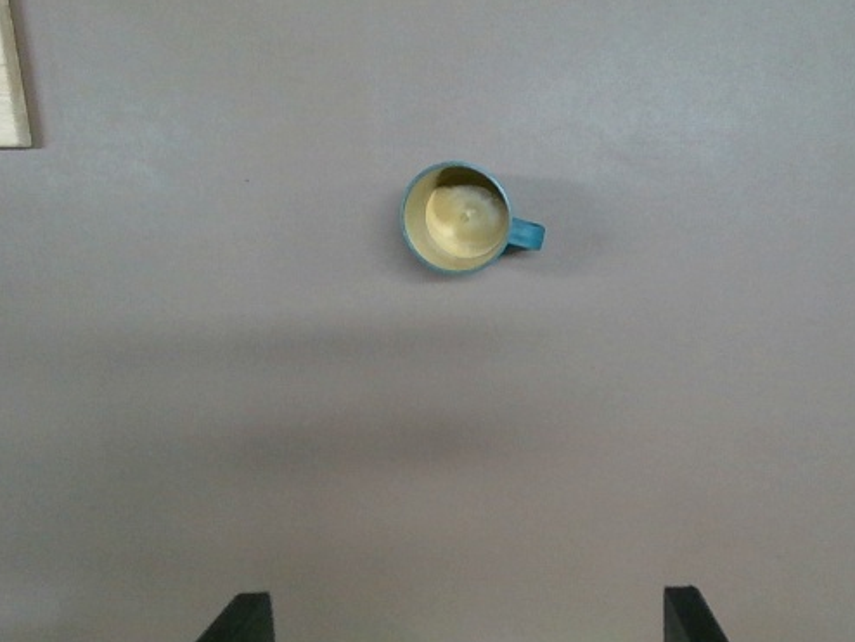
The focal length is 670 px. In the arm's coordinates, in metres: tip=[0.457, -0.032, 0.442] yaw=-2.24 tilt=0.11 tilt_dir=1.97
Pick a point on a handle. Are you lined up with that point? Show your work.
Handle: pixel (525, 236)
Going straight down, the gripper lands at: (525, 317)
Gap right in the image ~ 0.002 m
Gap up in the image ~ 0.074 m
Image right, in the arm's axes = (cos(yaw), sin(yaw)) = (cos(-2.24), sin(-2.24)) = (-0.620, -0.784)
Image up, in the arm's axes = (-sin(yaw), cos(yaw)) = (0.784, -0.620)
Move = gap right * image right + gap up * image up = 0.002 * (-0.620, -0.784) + 0.074 * (0.784, -0.620) = (0.057, -0.047) m
New position = tip + move = (0.457, -0.032) + (0.057, -0.047) = (0.514, -0.079) m
Distance to move = sqrt(0.057**2 + (-0.047)**2) = 0.074 m
Lined up (within 0.02 m)? 0.074 >= 0.02, so no
